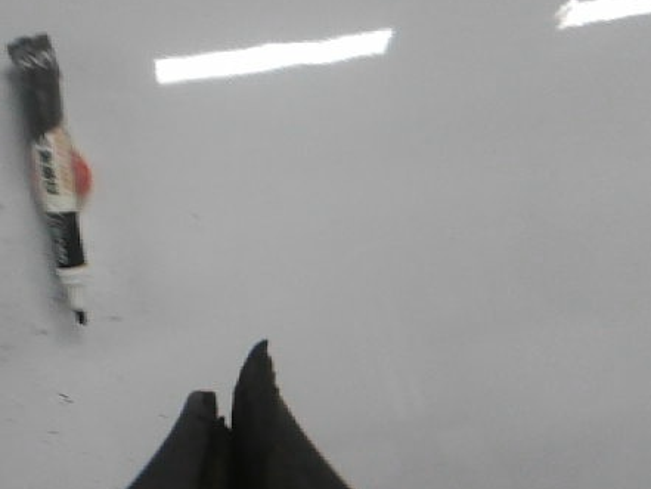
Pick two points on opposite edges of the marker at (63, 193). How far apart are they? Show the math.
Actual size ~ 12.2 cm
Opposite edges: (34, 38), (83, 293)
Size in pixels = sqrt((83 - 34)**2 + (293 - 38)**2) = 260 px
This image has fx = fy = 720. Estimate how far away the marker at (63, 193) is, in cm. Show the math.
Distance from the camera = focal length * actual size / size in pixels = 720 * 12.2 / 260 = 33.8 cm
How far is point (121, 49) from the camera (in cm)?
36.1
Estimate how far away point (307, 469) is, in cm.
9.3
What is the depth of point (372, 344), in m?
0.419
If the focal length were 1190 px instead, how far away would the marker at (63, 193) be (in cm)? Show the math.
Distance from the camera = focal length * actual size / size in pixels = 1190 * 12.2 / 260 = 55.8 cm
